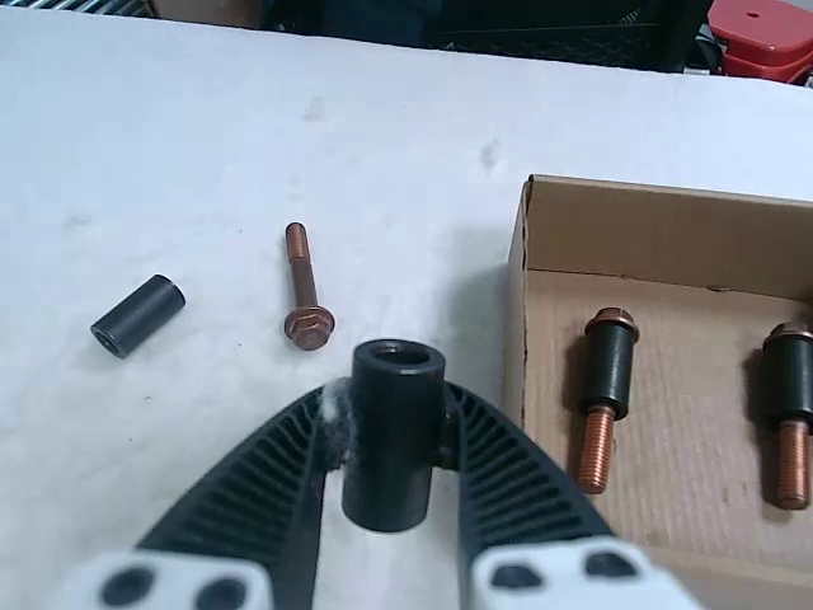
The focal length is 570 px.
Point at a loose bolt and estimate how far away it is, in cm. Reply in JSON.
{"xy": [302, 287], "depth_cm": 25.4}
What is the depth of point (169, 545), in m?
0.08
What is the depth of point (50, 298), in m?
0.26
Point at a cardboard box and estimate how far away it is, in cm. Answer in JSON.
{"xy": [662, 230], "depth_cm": 23.8}
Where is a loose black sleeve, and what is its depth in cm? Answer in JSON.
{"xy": [137, 314], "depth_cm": 23.5}
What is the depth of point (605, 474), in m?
0.19
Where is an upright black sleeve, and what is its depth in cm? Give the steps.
Location: (393, 426)
Edges: (388, 531), (402, 341)
Size in pixels = sqrt((402 - 388)^2 + (531 - 341)^2) = 191 px
Physical size: about 4.1 cm
Depth = focal length * physical size / size in pixels = 570 * 4.1 / 191 = 12.2 cm
